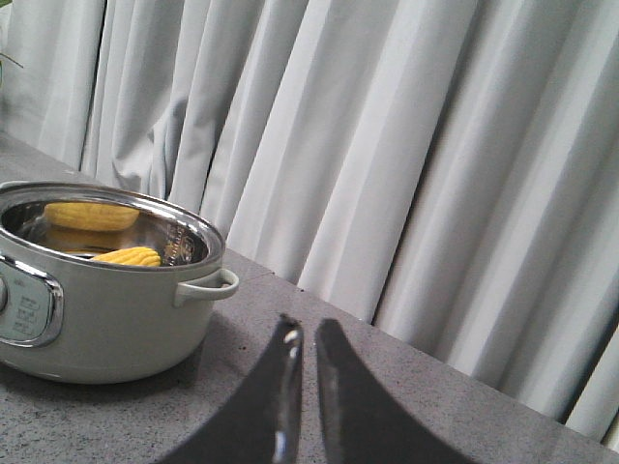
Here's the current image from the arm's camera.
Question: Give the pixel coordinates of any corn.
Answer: (132, 256)

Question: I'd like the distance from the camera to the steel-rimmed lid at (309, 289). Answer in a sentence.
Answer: I can't tell, because I don't see any steel-rimmed lid.

